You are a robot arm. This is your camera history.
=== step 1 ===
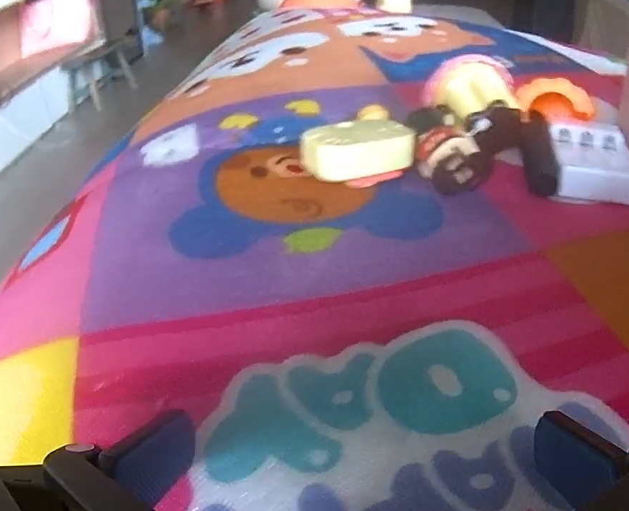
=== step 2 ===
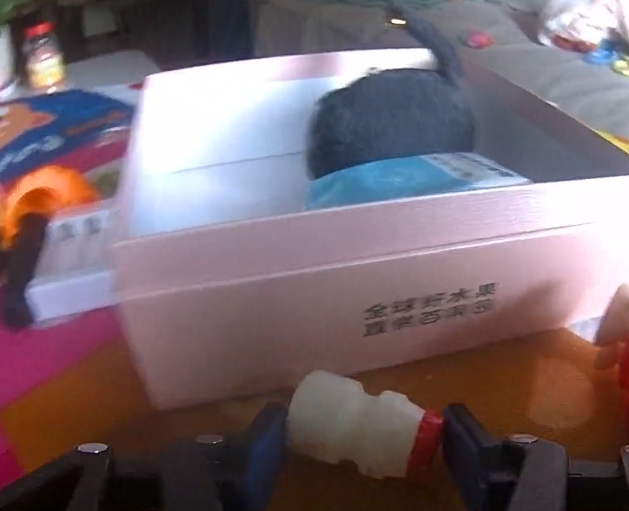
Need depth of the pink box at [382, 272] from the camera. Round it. Roughly 6 inches
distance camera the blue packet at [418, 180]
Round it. Roughly 8 inches
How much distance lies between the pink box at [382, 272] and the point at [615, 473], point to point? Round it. Roughly 4 inches
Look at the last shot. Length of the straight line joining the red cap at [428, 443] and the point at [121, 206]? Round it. Roughly 5 inches
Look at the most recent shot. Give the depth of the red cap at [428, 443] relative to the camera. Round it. Roughly 5 inches
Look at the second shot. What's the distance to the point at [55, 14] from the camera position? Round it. Roughly 129 inches
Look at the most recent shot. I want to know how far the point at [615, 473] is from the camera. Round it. Roughly 3 inches
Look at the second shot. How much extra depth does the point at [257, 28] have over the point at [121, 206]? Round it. Roughly 66 inches
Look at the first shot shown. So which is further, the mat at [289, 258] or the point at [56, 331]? The mat at [289, 258]
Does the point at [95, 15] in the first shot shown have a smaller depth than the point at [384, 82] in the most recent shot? No
